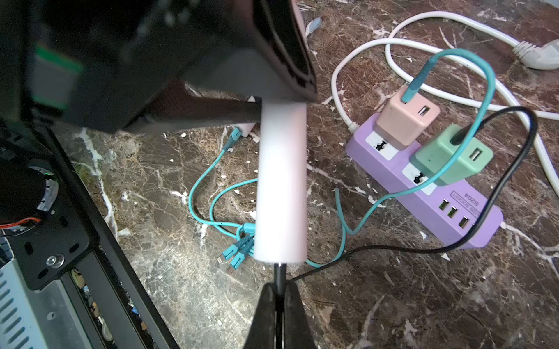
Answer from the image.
Prompt: For the pink adapter, is its width over 2 centimetres? Yes or no?
Response: Yes.

Prompt: please estimate depth for the pink adapter
A rough figure will do. Write numbers in words.
Response: Eighteen centimetres.

